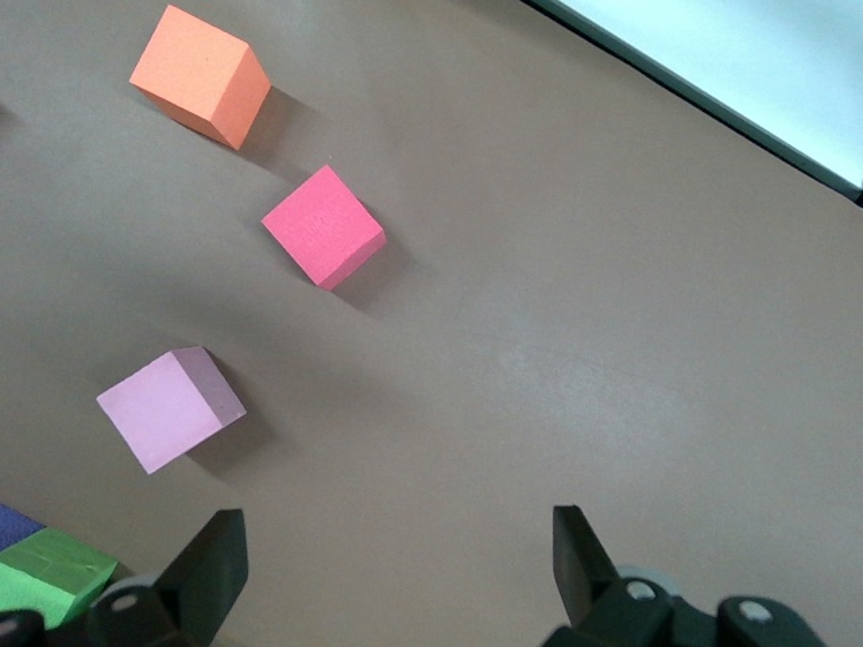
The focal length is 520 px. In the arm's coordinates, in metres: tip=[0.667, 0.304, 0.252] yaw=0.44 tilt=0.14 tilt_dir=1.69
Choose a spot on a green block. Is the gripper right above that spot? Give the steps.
Green block: pixel (51, 573)
Going straight down, the gripper lands at: (404, 406)
Gap right in the picture ≈ -0.251 m
Gap up in the picture ≈ -0.107 m
Picture right, in the arm's axes = (cos(yaw), sin(yaw)) = (cos(0.44), sin(0.44)) = (0.905, 0.426)
Picture up, in the arm's axes = (-sin(yaw), cos(yaw)) = (-0.426, 0.905)
Move = gap right · picture right + gap up · picture up = -0.251 · (0.905, 0.426) + (-0.107) · (-0.426, 0.905) = (-0.182, -0.204) m
Goal = tip + move = (0.667, 0.304) + (-0.182, -0.204) = (0.485, 0.100) m
Length of the move = √((-0.182)² + (-0.204)²) = 0.273 m
Lined up (within 0.02 m)? 0.273 ≥ 0.02, so no
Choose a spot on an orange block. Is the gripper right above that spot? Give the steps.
Orange block: pixel (198, 73)
Going straight down, the gripper lands at: (404, 406)
Gap right in the picture ≈ -0.134 m
Gap up in the picture ≈ 0.235 m
Picture right, in the arm's axes = (cos(yaw), sin(yaw)) = (cos(0.44), sin(0.44)) = (0.905, 0.426)
Picture up, in the arm's axes = (-sin(yaw), cos(yaw)) = (-0.426, 0.905)
Move = gap right · picture right + gap up · picture up = -0.134 · (0.905, 0.426) + 0.235 · (-0.426, 0.905) = (-0.221, 0.156) m
Goal = tip + move = (0.667, 0.304) + (-0.221, 0.156) = (0.446, 0.460) m
Length of the move = √((-0.221)² + 0.156²) = 0.271 m
Lined up (within 0.02 m)? 0.271 ≥ 0.02, so no
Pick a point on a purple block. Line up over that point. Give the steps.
Purple block: pixel (178, 401)
Going straight down, the gripper lands at: (404, 406)
Gap right in the picture ≈ -0.151 m
Gap up in the picture ≈ 0.016 m
Picture right, in the arm's axes = (cos(yaw), sin(yaw)) = (cos(0.44), sin(0.44)) = (0.905, 0.426)
Picture up, in the arm's axes = (-sin(yaw), cos(yaw)) = (-0.426, 0.905)
Move = gap right · picture right + gap up · picture up = -0.151 · (0.905, 0.426) + 0.016 · (-0.426, 0.905) = (-0.143, -0.050) m
Goal = tip + move = (0.667, 0.304) + (-0.143, -0.050) = (0.524, 0.254) m
Length of the move = √((-0.143)² + (-0.050)²) = 0.151 m
Lined up before the move (within 0.02 m)? 0.151 ≥ 0.02, so no
